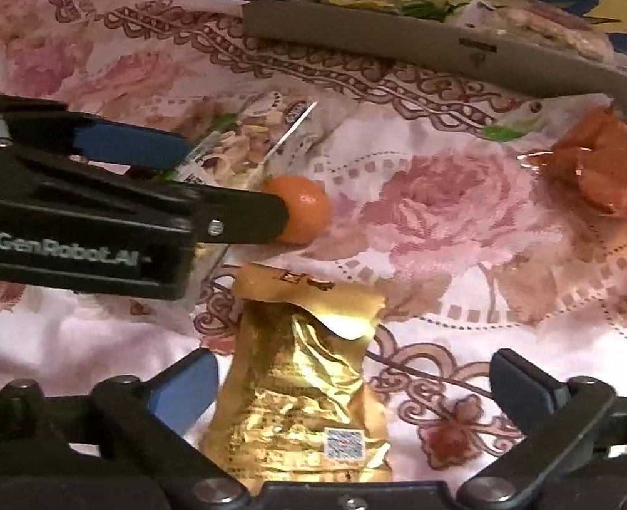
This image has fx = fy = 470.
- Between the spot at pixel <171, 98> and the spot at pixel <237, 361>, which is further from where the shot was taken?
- The spot at pixel <171, 98> is the farther one.
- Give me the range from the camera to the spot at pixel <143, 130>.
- The spot at pixel <143, 130> sits about 19 centimetres away.
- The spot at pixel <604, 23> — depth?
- Roughly 32 centimetres from the viewpoint.
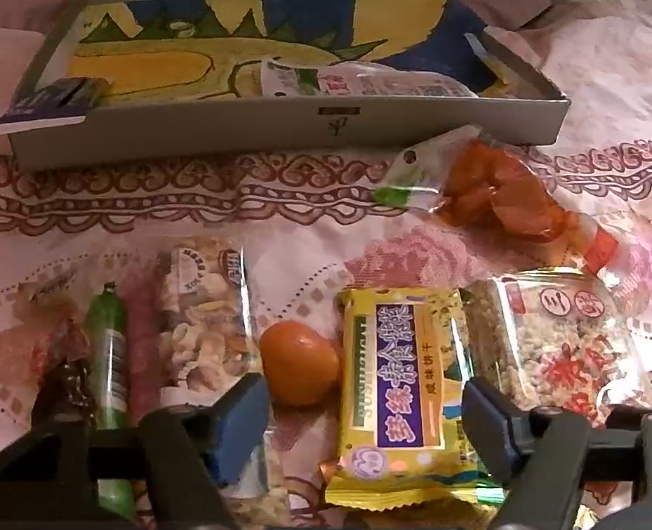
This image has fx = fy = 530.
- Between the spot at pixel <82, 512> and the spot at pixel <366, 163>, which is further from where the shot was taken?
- The spot at pixel <366, 163> is the farther one.
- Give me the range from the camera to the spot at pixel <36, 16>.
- The spot at pixel <36, 16> sits about 40 centimetres away.
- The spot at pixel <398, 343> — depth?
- Roughly 20 centimetres from the viewpoint.
